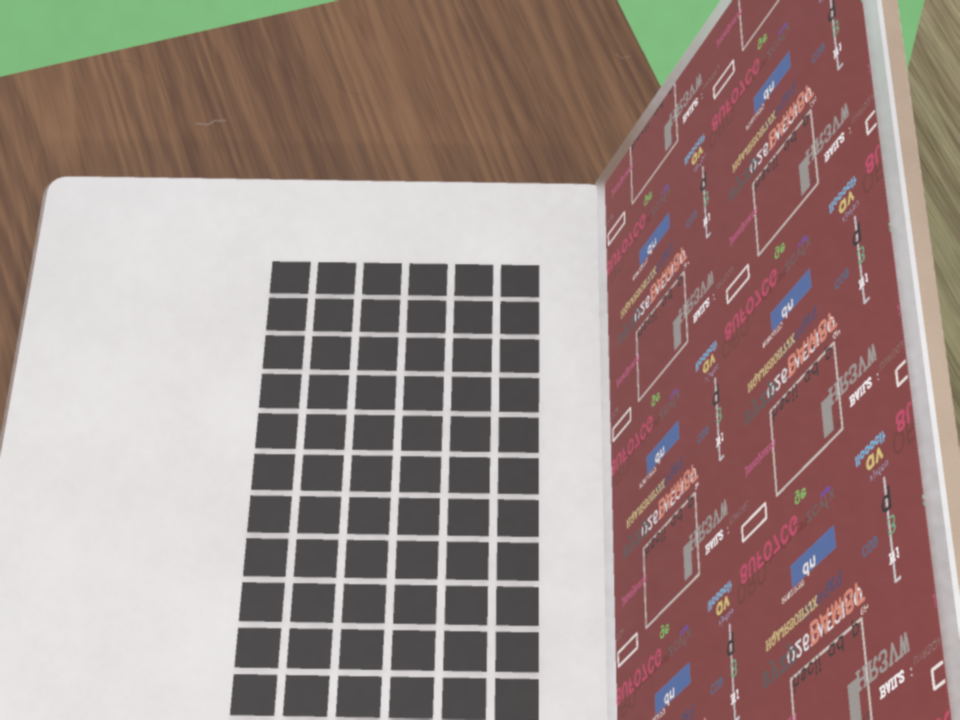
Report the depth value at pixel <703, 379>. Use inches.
29.0 inches
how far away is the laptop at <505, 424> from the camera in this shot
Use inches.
32.3 inches
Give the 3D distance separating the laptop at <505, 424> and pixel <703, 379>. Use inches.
4.4 inches
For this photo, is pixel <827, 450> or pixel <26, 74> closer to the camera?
pixel <827, 450>
